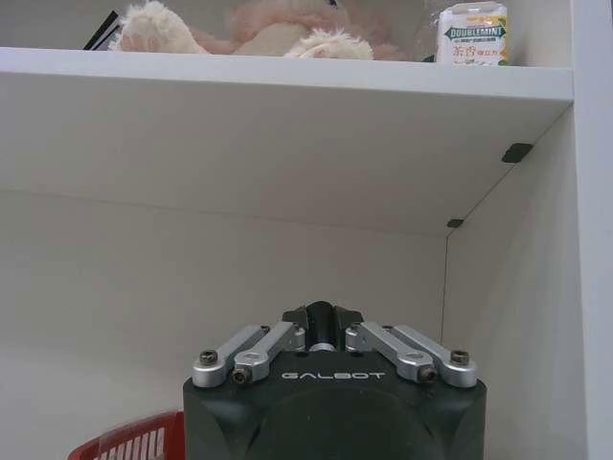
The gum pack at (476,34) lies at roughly 9 in from the camera.
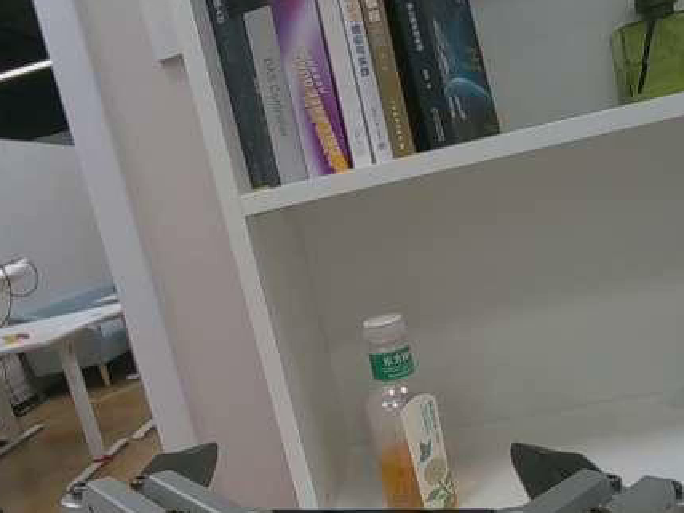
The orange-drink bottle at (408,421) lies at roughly 22 in from the camera.
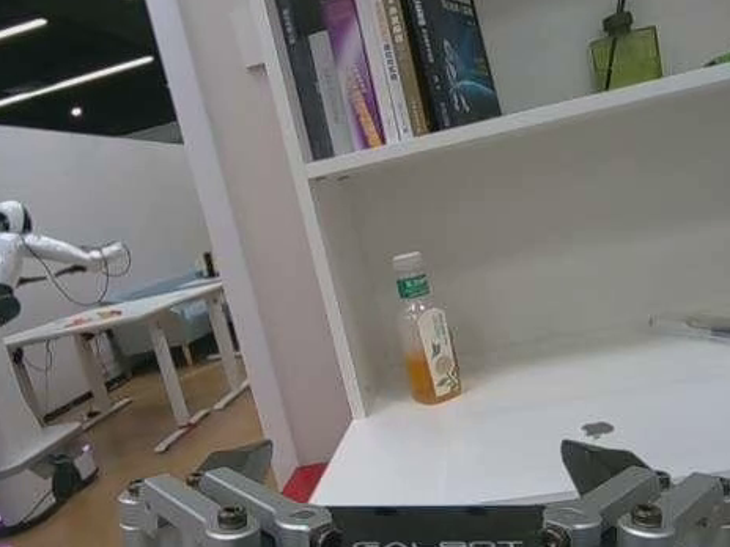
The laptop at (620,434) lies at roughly 22 in from the camera.
